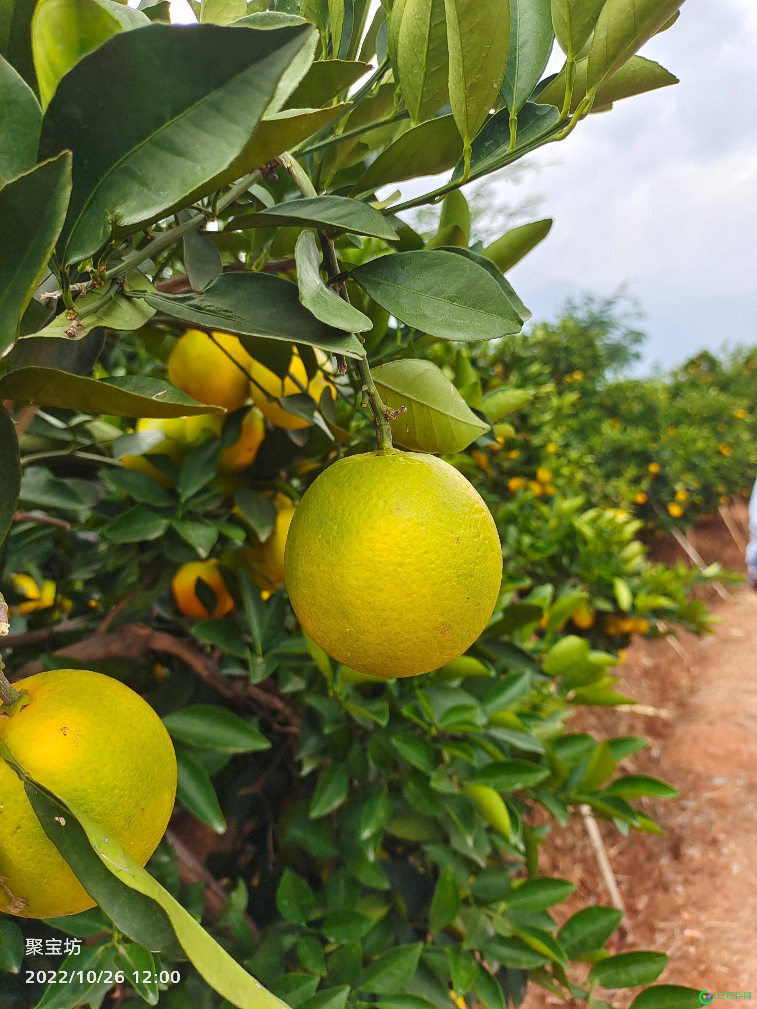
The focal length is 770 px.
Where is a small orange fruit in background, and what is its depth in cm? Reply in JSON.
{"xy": [211, 368], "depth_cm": 41.1}
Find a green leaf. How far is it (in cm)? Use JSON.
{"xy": [162, 129], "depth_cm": 20.7}
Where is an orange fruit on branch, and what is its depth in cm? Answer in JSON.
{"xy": [394, 562], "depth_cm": 24.1}
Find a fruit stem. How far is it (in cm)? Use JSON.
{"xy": [341, 290], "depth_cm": 27.9}
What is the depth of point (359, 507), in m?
0.246
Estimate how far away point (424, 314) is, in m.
0.246
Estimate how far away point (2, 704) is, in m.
0.238
